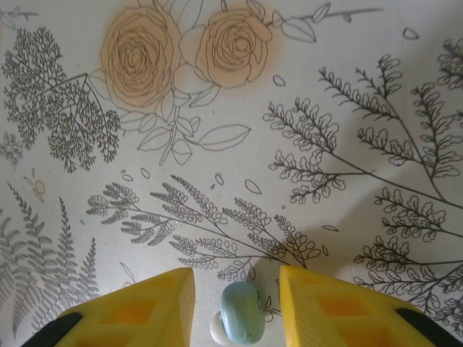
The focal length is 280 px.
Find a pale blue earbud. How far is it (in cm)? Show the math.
Position in the image: (241, 312)
Edges: (218, 312), (263, 312)
Size in pixels = 263 − 218 = 45 px
Actual size ≈ 1.7 cm
Distance from the camera = focal length × actual size / size in pixels = 280 × 1.7 / 45 = 10.6 cm
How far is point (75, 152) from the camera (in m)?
0.134
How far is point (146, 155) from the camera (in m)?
0.118
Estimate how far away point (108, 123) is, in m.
0.124
